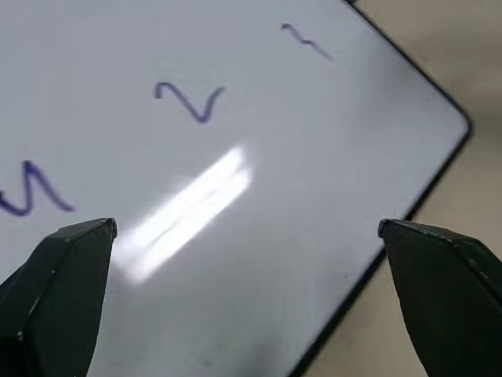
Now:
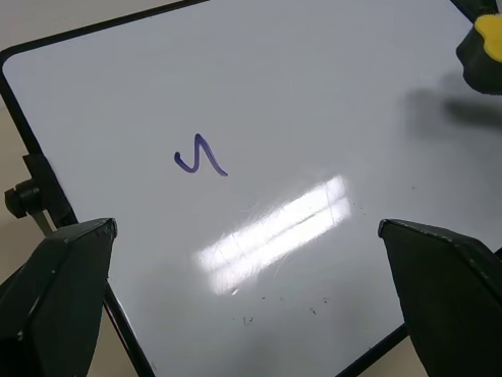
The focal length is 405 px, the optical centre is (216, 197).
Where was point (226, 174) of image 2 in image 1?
[72, 209]
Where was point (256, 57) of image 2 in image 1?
[96, 50]
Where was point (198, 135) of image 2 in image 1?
[26, 161]
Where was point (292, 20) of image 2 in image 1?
[139, 0]
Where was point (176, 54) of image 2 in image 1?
out of view
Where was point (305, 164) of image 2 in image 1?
[172, 179]
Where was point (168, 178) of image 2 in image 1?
out of view
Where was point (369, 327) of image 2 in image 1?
[266, 366]
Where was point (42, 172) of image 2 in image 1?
out of view
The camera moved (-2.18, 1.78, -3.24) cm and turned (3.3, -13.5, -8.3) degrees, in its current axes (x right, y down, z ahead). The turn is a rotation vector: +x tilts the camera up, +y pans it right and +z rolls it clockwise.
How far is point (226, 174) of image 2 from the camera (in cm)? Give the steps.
In image 1: (72, 209)
Lens distortion: small
With the camera's turn undone = (72, 209) rotated by (-3.3, 13.5, 8.3) degrees = (171, 218)
Shift in x = 171 - 226 = -55 px
Pixels from centre = 171 - 216 = -45 px
Depth = (focal length * move right - pixels from centre * move ahead) / shift = (405 * (-2.18) - (-45) * (-3.24)) / (-55) = (-882.9 - 145.8) / (-55) = -1028.7 / (-55) = 18.7 cm
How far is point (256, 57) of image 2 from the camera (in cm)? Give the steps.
In image 1: (96, 50)
Lens distortion: small
With the camera's turn undone = (96, 50) rotated by (-3.3, 13.5, 8.3) degrees = (215, 72)
Shift in x = 215 - 256 = -41 px
Pixels from centre = 215 - 216 = -1 px
Depth = (focal length * move right - pixels from centre * move ahead) / shift = (405 * (-2.18) - (-1) * (-3.24)) / (-41) = (-882.9 - 3.24) / (-41) = -886.14 / (-41) = 21.6 cm
